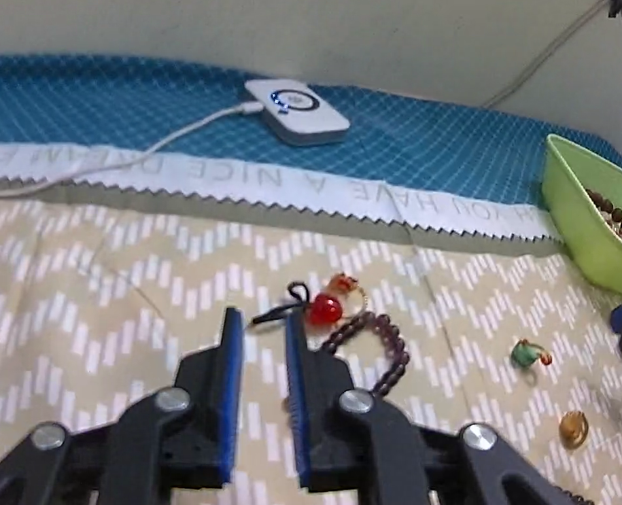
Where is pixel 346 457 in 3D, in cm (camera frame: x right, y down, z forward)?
(0.8, 3.8, 6.9)

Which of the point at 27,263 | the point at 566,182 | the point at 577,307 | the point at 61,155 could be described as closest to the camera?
the point at 27,263

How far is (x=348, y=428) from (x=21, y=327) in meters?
0.150

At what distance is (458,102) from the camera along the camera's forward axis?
420mm

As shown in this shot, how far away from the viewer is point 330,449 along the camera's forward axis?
0.070m

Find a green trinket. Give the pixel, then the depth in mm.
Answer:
(527, 354), 201 mm

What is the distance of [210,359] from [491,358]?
170mm

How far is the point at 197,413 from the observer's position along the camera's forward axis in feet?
0.253

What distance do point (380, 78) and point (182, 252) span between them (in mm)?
287

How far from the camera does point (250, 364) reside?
0.168 m

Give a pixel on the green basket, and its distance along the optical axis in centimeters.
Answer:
(576, 209), 28.0 centimeters

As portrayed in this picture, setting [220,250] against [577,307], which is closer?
[220,250]

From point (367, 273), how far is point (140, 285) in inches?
4.73

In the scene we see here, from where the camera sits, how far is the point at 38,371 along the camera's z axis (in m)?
0.133

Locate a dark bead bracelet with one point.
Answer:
(377, 340)

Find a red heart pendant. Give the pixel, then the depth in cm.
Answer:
(324, 309), 18.6 cm

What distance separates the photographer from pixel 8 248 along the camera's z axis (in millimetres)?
165

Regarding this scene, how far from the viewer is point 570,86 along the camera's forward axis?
1.415 feet

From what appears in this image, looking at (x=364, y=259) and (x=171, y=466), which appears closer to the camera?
(x=171, y=466)

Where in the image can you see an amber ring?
(574, 428)

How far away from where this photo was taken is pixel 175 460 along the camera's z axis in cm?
6.7

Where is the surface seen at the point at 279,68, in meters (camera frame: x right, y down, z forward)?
(-0.026, -0.171, 0.347)
